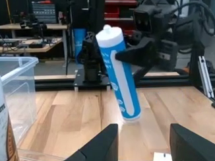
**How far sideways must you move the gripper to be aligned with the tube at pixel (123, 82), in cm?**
left: 1.7

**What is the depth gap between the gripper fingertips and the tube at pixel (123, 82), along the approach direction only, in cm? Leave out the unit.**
30.7

